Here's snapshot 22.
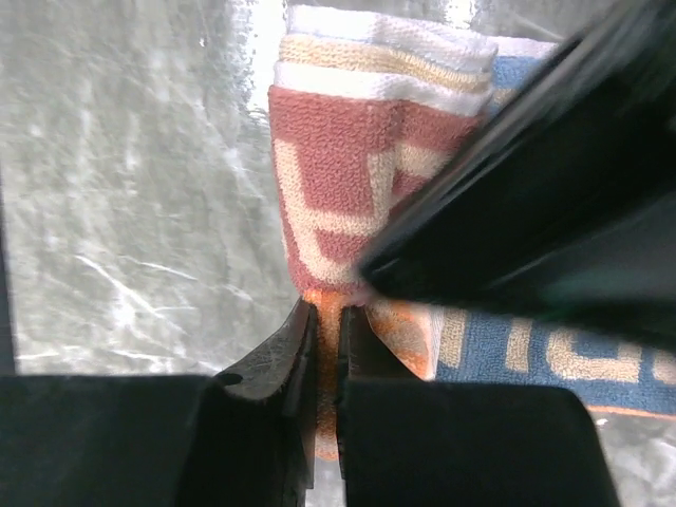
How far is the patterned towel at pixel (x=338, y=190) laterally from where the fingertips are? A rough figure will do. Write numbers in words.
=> right: three millimetres
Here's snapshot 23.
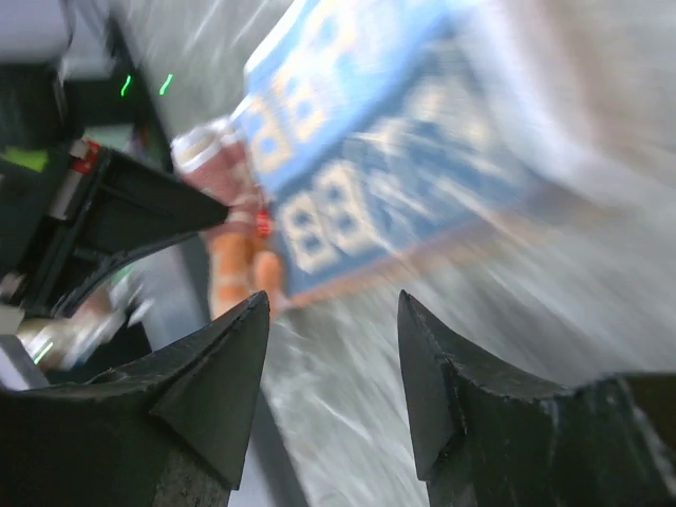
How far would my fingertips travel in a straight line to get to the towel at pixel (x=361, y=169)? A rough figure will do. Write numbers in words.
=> seventy-nine millimetres
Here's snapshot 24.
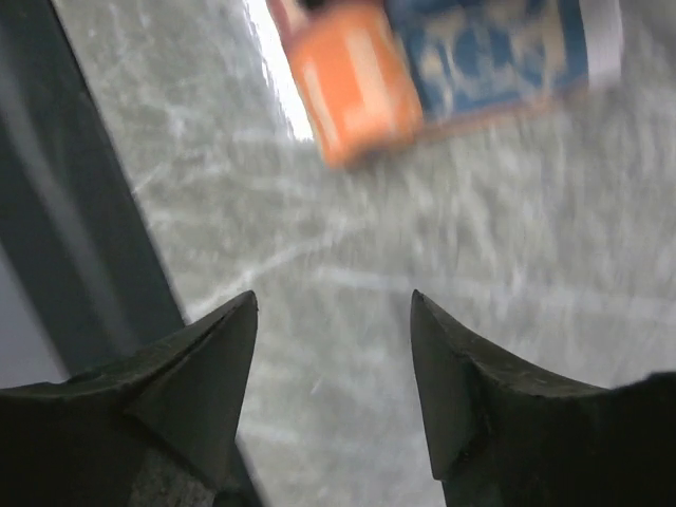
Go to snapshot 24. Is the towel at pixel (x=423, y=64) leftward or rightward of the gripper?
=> right
